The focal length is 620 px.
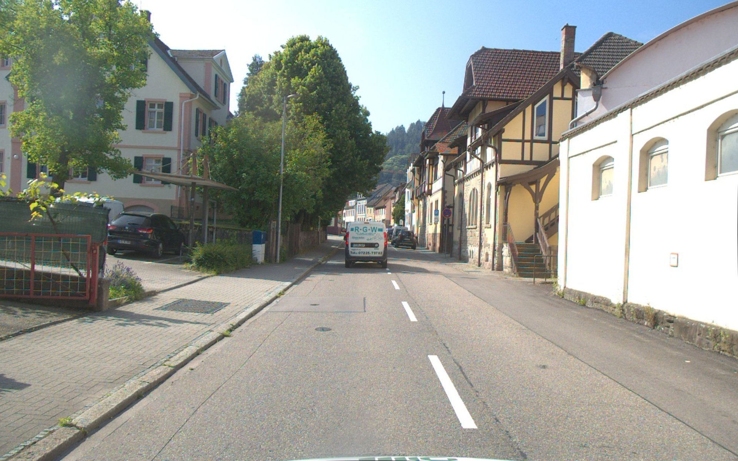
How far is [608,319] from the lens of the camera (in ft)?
38.5

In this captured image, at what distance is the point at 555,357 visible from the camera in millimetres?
7926

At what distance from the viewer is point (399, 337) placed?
9.08 meters

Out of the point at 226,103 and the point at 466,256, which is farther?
the point at 226,103

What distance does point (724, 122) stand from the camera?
9.07m

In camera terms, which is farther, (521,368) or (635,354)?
(635,354)

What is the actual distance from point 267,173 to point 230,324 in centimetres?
1518

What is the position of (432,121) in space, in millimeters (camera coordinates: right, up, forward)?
(5904, 10373, 64301)

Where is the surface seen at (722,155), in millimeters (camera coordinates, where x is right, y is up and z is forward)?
(5149, 1010, 9204)

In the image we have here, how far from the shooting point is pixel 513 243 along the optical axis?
2557 cm

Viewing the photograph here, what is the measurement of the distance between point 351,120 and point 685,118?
3243 cm

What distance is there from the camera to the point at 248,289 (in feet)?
48.6

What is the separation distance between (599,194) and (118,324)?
10.3 metres

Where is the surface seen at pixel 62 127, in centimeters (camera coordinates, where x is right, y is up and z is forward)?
(-1326, 400, 2630)

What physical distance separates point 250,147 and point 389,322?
16081 millimetres

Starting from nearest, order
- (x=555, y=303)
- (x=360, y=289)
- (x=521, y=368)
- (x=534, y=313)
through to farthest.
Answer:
(x=521, y=368), (x=534, y=313), (x=555, y=303), (x=360, y=289)

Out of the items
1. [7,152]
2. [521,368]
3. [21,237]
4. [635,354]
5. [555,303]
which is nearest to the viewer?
[521,368]

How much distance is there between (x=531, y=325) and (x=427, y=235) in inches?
2004

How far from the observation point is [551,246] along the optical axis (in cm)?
2407

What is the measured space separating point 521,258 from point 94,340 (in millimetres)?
19523

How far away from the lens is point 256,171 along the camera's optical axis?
24.4 meters

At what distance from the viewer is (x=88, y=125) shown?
29.1 meters

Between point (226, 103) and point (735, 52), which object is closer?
point (735, 52)
